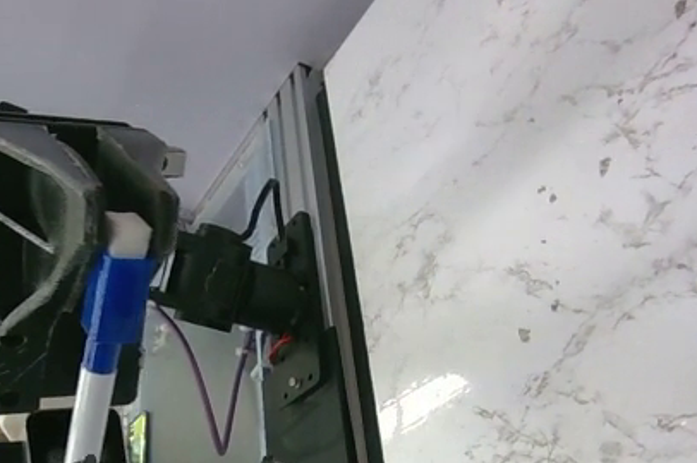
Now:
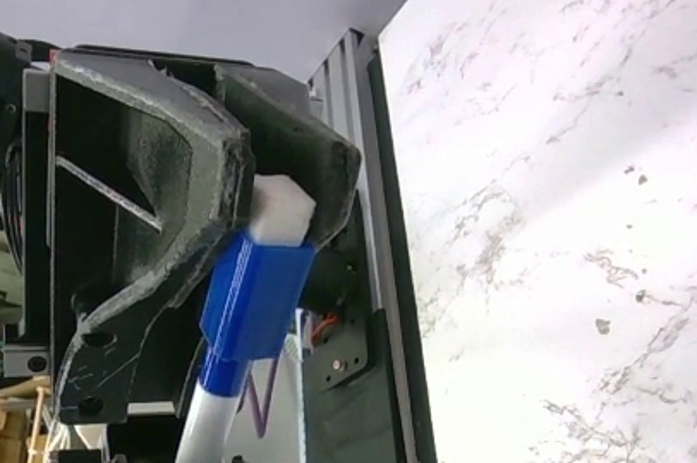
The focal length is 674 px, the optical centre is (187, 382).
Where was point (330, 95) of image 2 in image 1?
[282, 124]
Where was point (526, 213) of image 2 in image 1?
[455, 232]
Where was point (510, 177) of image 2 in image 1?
[441, 198]
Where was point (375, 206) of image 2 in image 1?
[325, 229]
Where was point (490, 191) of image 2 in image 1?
[424, 212]
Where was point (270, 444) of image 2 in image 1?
[232, 461]
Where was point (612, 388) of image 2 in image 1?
[533, 392]
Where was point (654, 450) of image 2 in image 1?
[571, 448]
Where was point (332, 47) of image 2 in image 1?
[283, 80]
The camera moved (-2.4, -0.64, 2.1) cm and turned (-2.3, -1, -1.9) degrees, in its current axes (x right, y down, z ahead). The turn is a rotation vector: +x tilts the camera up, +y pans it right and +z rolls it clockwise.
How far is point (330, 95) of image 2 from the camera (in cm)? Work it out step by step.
In image 1: (282, 124)
Lens distortion: small
With the camera's turn undone = (282, 124) rotated by (2.3, 1, 1.9) degrees = (305, 95)
Shift in x = 305 − 330 = -25 px
Pixels from centre = 305 − 187 = 118 px
Depth = (focal length × move right − pixels from centre × move ahead) / shift = (674 × (-2.4) − 118 × 2.1) / (-25) = (-1617.6 − 247.8) / (-25) = -1865.4 / (-25) = 74.6 cm
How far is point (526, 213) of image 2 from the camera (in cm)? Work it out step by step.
In image 1: (455, 232)
Lens distortion: small
With the camera's turn undone = (455, 232) rotated by (2.3, 1, 1.9) degrees = (477, 211)
Shift in x = 477 − 526 = -49 px
Pixels from centre = 477 − 187 = 290 px
Depth = (focal length × move right − pixels from centre × move ahead) / shift = (674 × (-2.4) − 290 × 2.1) / (-49) = (-1617.6 − 609) / (-49) = -2226.6 / (-49) = 45.4 cm
